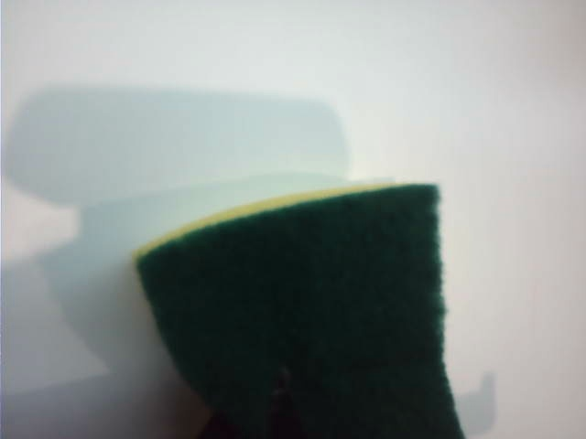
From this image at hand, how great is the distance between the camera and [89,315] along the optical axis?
10.0 cm

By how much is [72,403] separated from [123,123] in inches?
2.70

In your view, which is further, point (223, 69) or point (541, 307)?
point (541, 307)

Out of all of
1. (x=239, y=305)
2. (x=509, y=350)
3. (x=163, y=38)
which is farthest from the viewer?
(x=509, y=350)

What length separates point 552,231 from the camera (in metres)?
0.157

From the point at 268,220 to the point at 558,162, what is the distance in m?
0.126

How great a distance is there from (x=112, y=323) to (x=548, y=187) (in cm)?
15.3

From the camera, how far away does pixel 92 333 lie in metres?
0.101

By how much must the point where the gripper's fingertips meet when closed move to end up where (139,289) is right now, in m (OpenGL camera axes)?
(-0.031, 0.021, -0.009)

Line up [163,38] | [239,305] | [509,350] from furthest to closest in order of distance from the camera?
[509,350] → [163,38] → [239,305]

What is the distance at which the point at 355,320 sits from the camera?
94mm

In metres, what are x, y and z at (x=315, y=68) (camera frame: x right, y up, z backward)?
(0.004, 0.044, -0.121)

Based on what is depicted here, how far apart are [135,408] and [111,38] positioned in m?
0.091

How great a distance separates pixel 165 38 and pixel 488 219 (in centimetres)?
11.7

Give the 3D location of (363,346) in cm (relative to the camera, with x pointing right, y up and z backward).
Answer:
(1.4, -2.9, -9.4)

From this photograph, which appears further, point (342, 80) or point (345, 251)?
point (342, 80)

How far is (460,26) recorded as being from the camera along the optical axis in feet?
0.458

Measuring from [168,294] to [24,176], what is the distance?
0.045m

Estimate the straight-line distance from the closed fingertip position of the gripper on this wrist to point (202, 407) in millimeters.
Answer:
26

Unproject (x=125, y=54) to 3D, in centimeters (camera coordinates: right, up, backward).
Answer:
(-4.3, 4.1, -10.2)

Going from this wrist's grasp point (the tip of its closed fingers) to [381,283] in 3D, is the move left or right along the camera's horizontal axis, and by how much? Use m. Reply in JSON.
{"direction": "right", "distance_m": 0.028}

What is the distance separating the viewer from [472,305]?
0.143 m

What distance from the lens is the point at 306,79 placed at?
0.120 metres

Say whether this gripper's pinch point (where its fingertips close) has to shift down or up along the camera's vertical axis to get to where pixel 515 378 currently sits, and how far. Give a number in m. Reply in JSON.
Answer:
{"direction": "down", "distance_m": 0.019}

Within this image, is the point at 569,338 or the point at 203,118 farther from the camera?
the point at 569,338

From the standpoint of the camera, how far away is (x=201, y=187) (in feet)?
0.360

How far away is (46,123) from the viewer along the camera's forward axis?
0.316 ft
